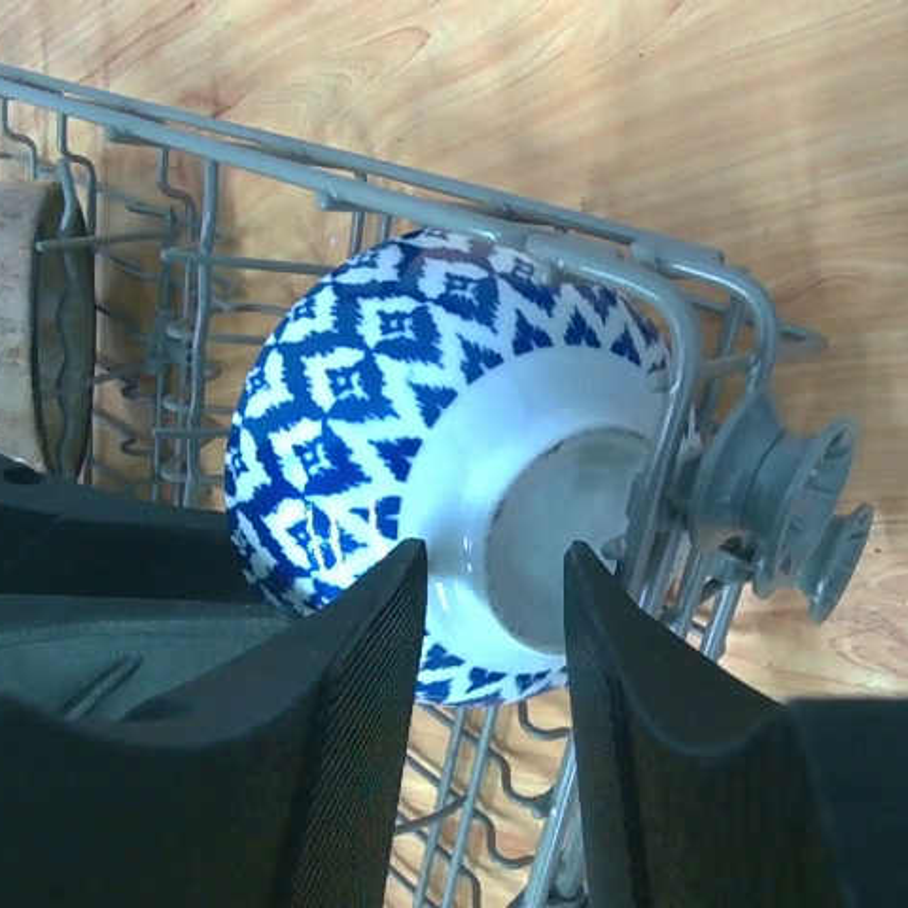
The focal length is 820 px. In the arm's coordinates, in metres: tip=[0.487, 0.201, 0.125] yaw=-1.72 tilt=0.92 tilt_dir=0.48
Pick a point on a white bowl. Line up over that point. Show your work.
White bowl: at (447, 417)
Where the gripper would land: (493, 556)
Offset right in the picture ≈ -0.010 m
Offset up in the picture ≈ 0.025 m
Picture right, in the arm's axes = (cos(yaw), sin(yaw)) = (cos(-1.72), sin(-1.72)) = (-0.149, -0.989)
Picture up, in the arm's axes = (-sin(yaw), cos(yaw)) = (0.989, -0.149)
Move = offset right × picture right + offset up × picture up = -0.010 × (-0.149, -0.989) + 0.025 × (0.989, -0.149) = (0.026, 0.006) m
New position = tip + move = (0.487, 0.201) + (0.026, 0.006) = (0.513, 0.207) m
Distance to move = √(0.026² + 0.006²) = 0.027 m
Lined up before moving (within 0.02 m)? 0.027 ≥ 0.02, so no
